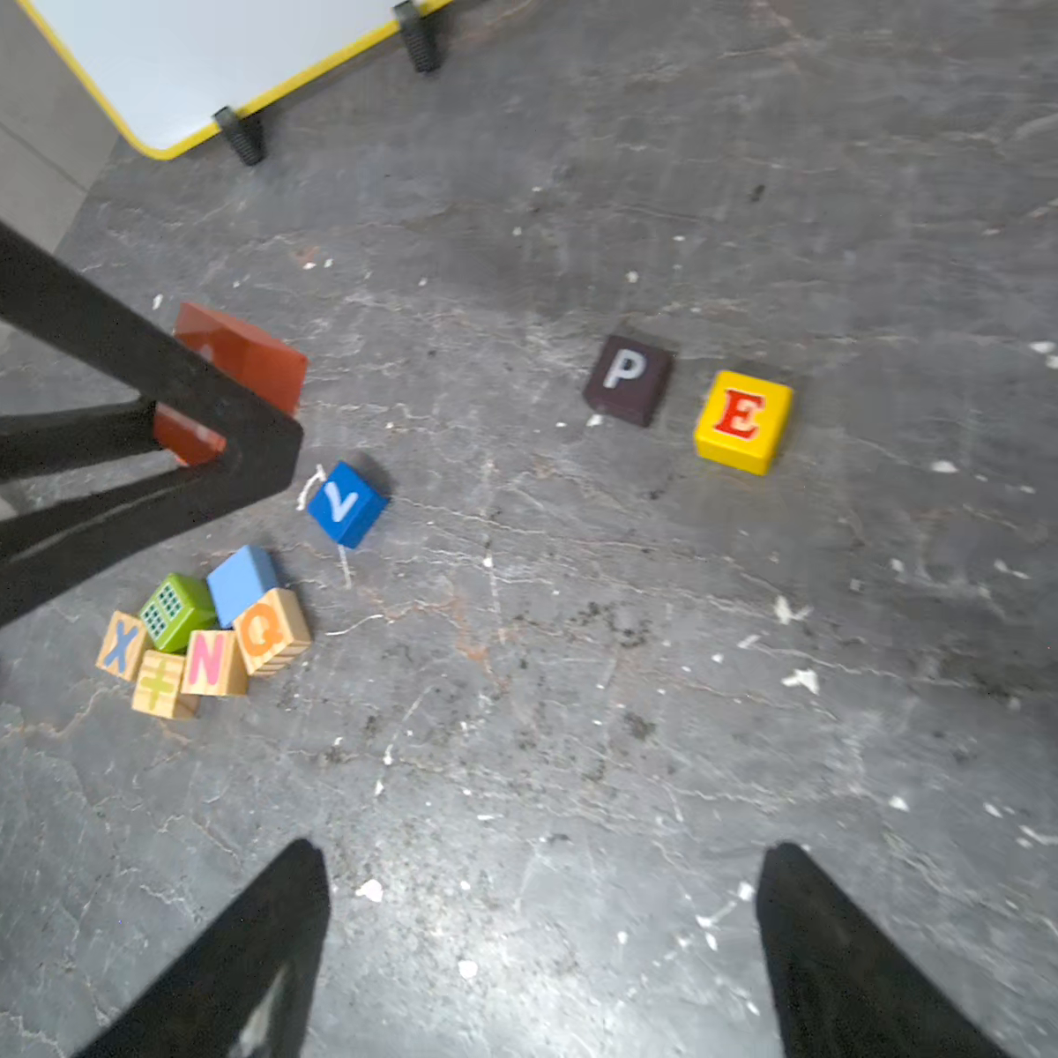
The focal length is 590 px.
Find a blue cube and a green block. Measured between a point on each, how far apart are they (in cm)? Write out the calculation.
Blue cube: pixel (243, 578), depth ≈ 30.2 cm
Green block: pixel (179, 611), depth ≈ 30.5 cm
Offset across the image ≈ 3.8 cm
Depth offset = 30.5 - 30.2 = 0.3 cm
Straight-line distance = √(offset across the image² + depth offset²) = √(3.8² + 0.3²) = 3.8 cm
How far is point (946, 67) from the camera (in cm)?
25.4
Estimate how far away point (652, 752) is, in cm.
23.1
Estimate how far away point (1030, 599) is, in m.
0.201
